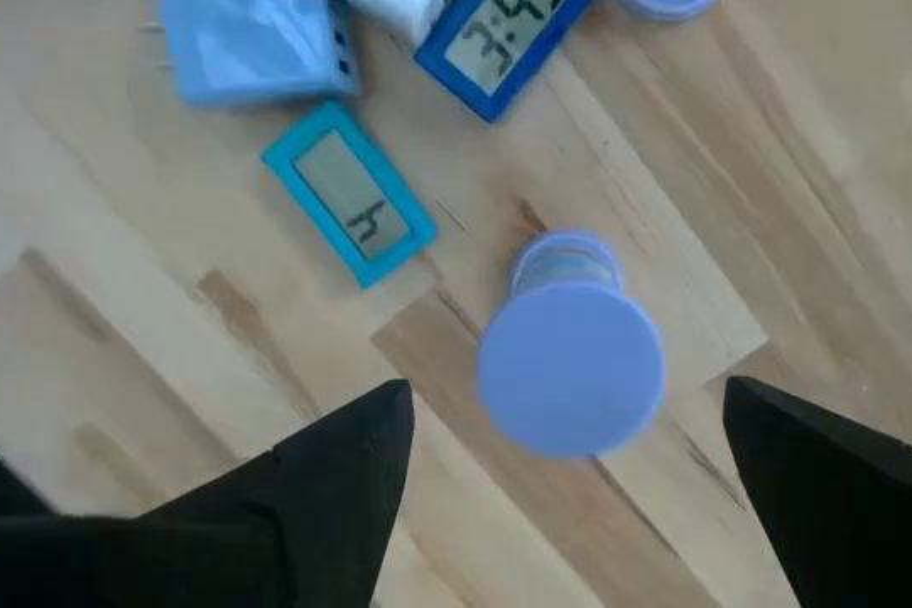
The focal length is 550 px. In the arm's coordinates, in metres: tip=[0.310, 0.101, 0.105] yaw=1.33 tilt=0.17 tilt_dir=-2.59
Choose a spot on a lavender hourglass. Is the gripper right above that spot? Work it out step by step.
Lavender hourglass: at (570, 363)
Going straight down, the gripper lands at: (581, 368)
Gap right in the image: about -0.003 m
Gap up in the image: about 0.000 m
Image right, in the arm's axes = (cos(yaw), sin(yaw)) = (cos(1.33), sin(1.33)) = (0.238, 0.971)
Image up, in the arm's axes = (-sin(yaw), cos(yaw)) = (-0.971, 0.238)
Move = gap right * image right + gap up * image up = -0.003 * (0.238, 0.971) + 0.000 * (-0.971, 0.238) = (-0.001, -0.003) m
Target = tip + move = (0.310, 0.101) + (-0.001, -0.003) = (0.309, 0.098) m
Distance to move = sqrt((-0.001)^2 + (-0.003)^2) = 0.003 m
Lined up (within 0.02 m)? 0.003 < 0.02, so yes
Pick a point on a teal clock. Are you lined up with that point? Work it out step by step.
Teal clock: at (348, 190)
Going straight down, the gripper lands at: (581, 368)
Gap right in the image: about -0.091 m
Gap up in the image: about 0.036 m
Image right, in the arm's axes = (cos(yaw), sin(yaw)) = (cos(1.33), sin(1.33)) = (0.238, 0.971)
Image up, in the arm's axes = (-sin(yaw), cos(yaw)) = (-0.971, 0.238)
Move = gap right * image right + gap up * image up = -0.091 * (0.238, 0.971) + 0.036 * (-0.971, 0.238) = (-0.057, -0.080) m
Target = tip + move = (0.310, 0.101) + (-0.057, -0.080) = (0.253, 0.021) m
Distance to move = sqrt((-0.057)^2 + (-0.080)^2) = 0.098 m
Lined up (within 0.02 m)? 0.098 >= 0.02, so no
